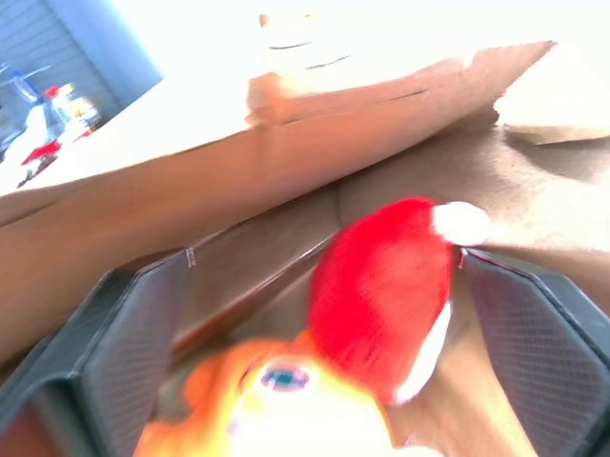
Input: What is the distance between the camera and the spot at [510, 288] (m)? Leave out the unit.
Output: 0.081
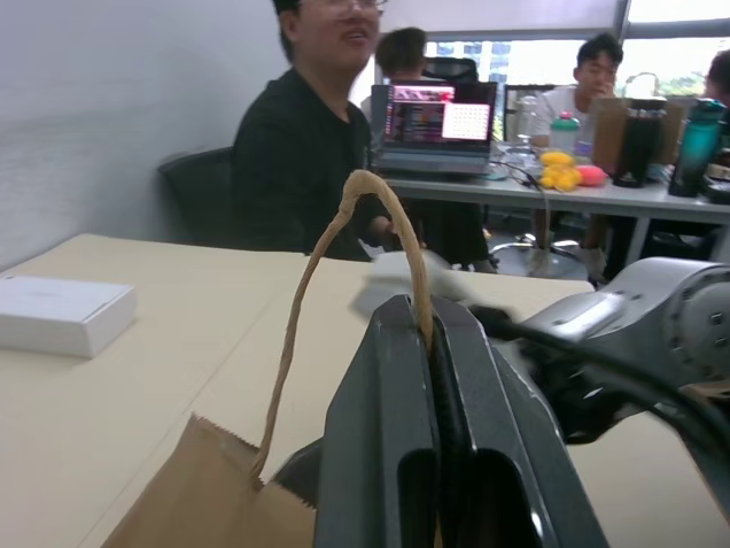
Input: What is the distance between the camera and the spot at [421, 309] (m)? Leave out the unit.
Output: 0.079
